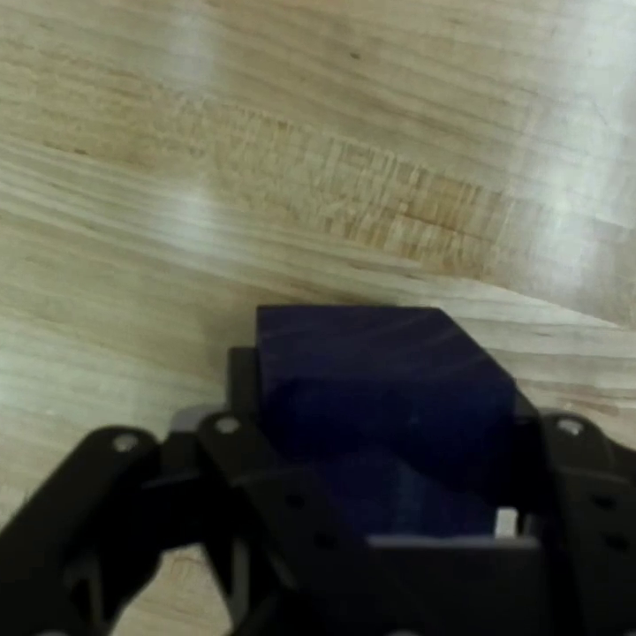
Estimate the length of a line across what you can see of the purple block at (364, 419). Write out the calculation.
Physical size ≈ 5.4 cm
Edge pixels: (260, 417), (518, 424)
Size in the image = √((518 - 260)² + (424 - 417)²) = 258 px
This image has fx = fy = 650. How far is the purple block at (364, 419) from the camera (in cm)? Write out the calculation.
Distance = focal length × physical size / size in the image = 650 × 5.4 / 258 = 13.6 cm
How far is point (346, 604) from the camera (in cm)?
7.3
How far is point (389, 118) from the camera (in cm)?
17.3
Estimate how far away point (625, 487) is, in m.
0.098
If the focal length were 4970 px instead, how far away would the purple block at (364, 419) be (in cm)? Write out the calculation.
Distance = focal length × physical size / size in the image = 4970 × 5.4 / 258 = 104.0 cm
